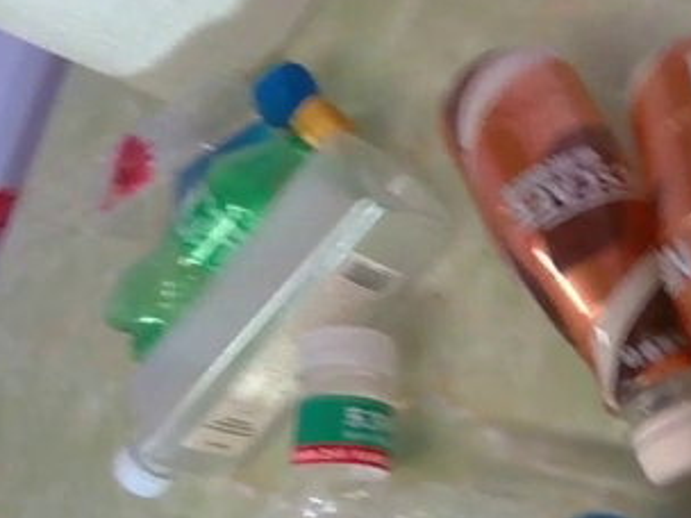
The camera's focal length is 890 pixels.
Input: How much distance separates the camera from the spot at (446, 487), in inches? Digits only.
Output: 13.8
Input: Where along the depth axis is the spot at (342, 512), counting from the camera, in inches? Digits only.
Output: 13.3
Input: I need the actual distance from the spot at (446, 487) to the spot at (578, 364), not the on-screen one. Answer in inches. Digits only.
Output: 2.9
Input: Compute the norm of the vector from the spot at (342, 512) to the spot at (248, 400). Answer in inches. Digits only.
Output: 3.5
Input: Could you estimate how far the spot at (187, 464) is from the camera, in inches? Digits only.
Output: 16.9
Input: Of the spot at (248, 400) and the spot at (110, 185), which one is farther from the camera?
Output: spot at (110, 185)
